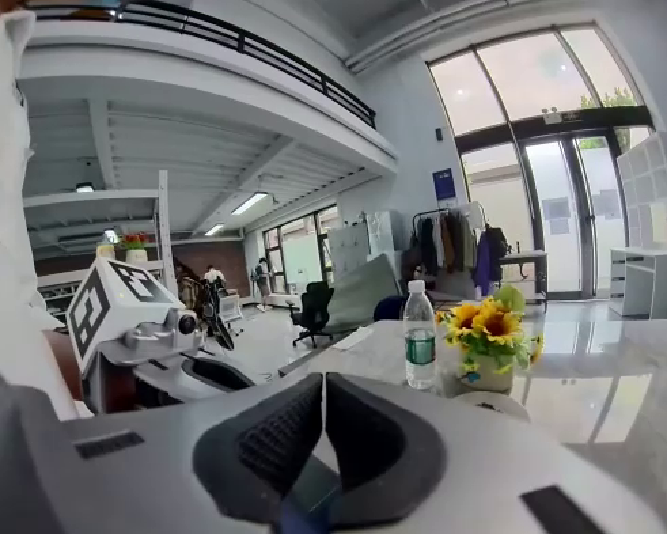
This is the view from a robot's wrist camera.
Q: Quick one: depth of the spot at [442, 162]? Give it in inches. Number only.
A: 115.4
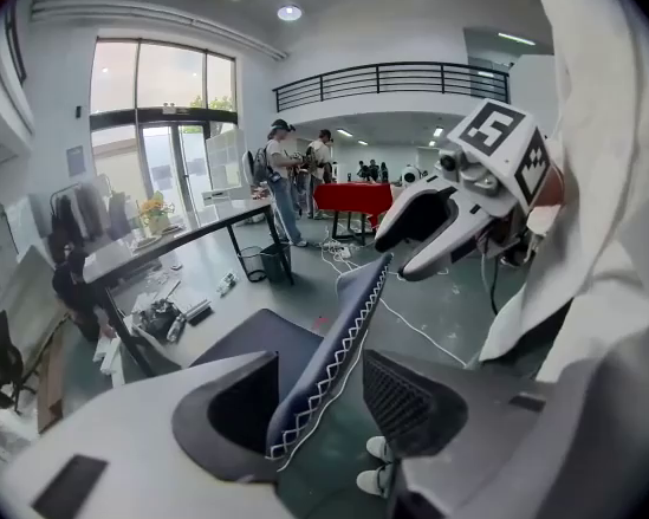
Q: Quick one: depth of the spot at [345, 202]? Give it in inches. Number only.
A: 80.6
